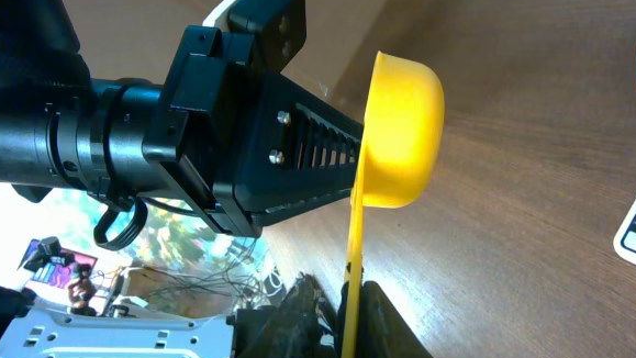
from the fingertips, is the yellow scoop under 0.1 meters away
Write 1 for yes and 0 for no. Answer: 1
